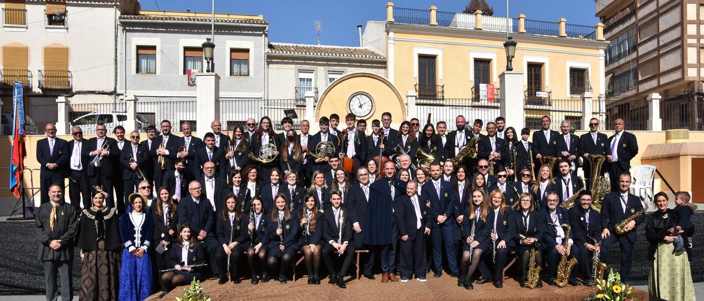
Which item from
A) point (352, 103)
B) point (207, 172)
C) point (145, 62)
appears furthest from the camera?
point (145, 62)

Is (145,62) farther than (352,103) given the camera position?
Yes

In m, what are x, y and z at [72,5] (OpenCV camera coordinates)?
(-11.47, -5.98, 22.02)

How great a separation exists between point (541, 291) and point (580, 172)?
27.9 feet

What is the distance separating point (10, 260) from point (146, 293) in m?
3.32

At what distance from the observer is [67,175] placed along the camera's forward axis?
9258 millimetres

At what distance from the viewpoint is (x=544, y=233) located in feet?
23.0

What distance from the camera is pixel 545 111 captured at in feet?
78.9

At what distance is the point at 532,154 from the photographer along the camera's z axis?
949 cm

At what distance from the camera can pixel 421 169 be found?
26.2ft

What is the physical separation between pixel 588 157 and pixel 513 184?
196 centimetres

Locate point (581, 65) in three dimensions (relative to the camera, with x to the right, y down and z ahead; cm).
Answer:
(1097, -409, 2566)

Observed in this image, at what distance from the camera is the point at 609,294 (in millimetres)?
5891

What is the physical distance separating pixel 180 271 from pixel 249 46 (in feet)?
55.5

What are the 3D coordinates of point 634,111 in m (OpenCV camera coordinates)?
(9.01, -1.25, 17.06)

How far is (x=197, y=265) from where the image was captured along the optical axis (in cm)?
688

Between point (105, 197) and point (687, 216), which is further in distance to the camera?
point (105, 197)

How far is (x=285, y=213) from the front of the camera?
7.26 metres

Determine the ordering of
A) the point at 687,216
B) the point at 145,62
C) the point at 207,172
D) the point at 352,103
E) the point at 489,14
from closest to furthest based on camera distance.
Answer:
the point at 687,216 < the point at 207,172 < the point at 352,103 < the point at 145,62 < the point at 489,14

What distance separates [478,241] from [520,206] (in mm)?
777

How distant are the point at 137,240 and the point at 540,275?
512cm

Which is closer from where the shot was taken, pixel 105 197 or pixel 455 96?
pixel 105 197

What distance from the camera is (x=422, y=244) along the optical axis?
23.6 feet
